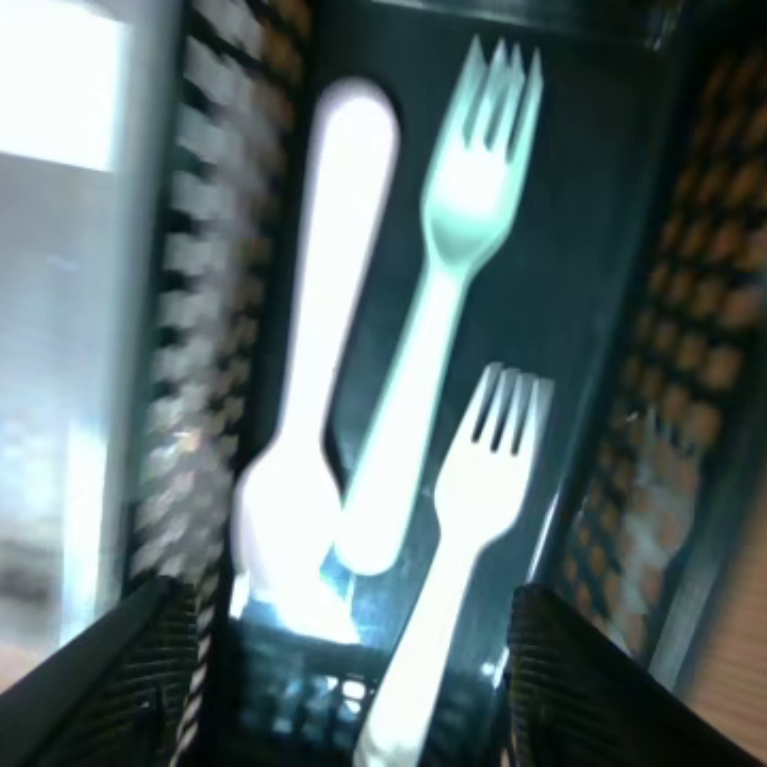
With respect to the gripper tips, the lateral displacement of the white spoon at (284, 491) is 2 cm to the left.
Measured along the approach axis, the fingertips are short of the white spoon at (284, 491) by 11 cm.
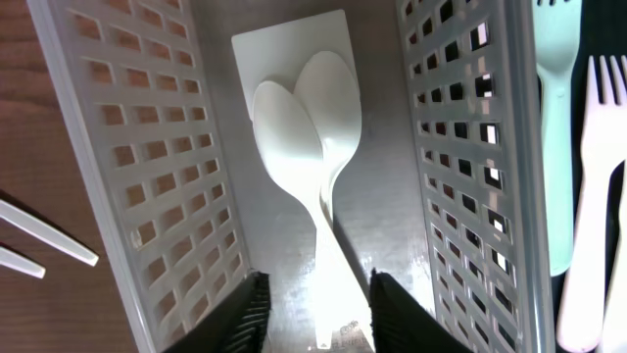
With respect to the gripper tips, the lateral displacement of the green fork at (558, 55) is 11 cm to the right.
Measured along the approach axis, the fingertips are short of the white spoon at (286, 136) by 8 cm.
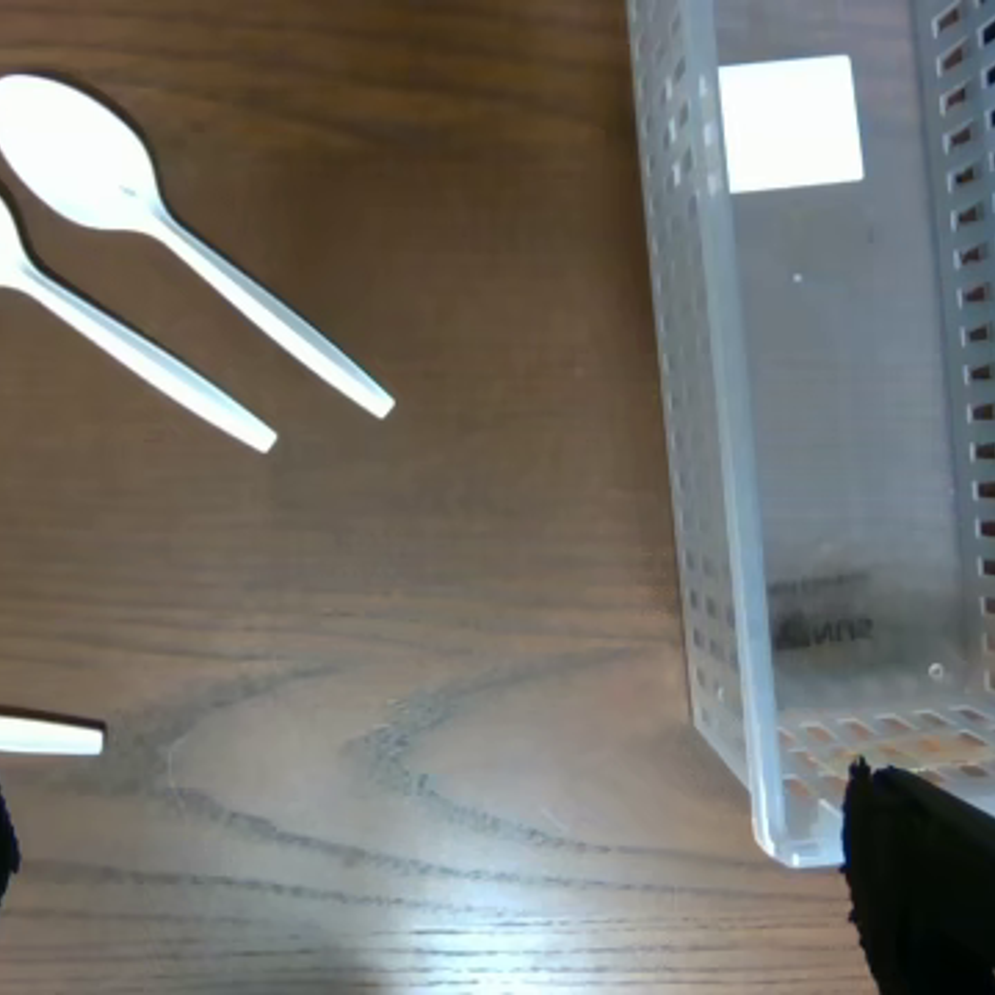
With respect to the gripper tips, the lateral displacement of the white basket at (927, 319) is 18 cm to the right.
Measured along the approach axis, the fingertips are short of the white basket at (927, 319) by 25 cm.
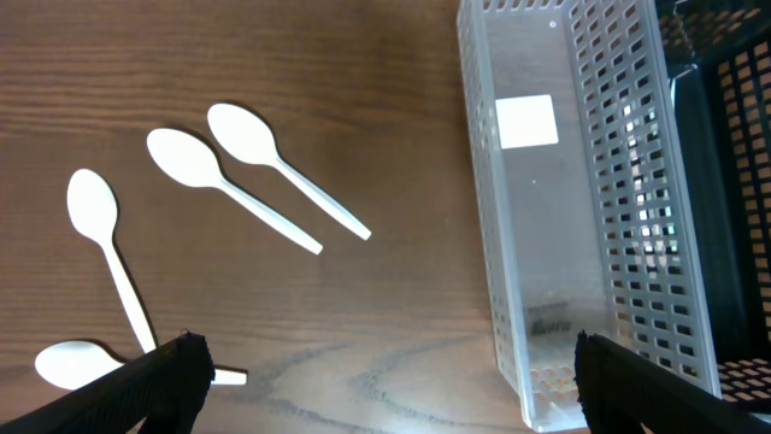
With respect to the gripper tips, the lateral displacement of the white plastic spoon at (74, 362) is 25 cm to the left.
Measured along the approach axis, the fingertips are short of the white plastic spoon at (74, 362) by 16 cm.
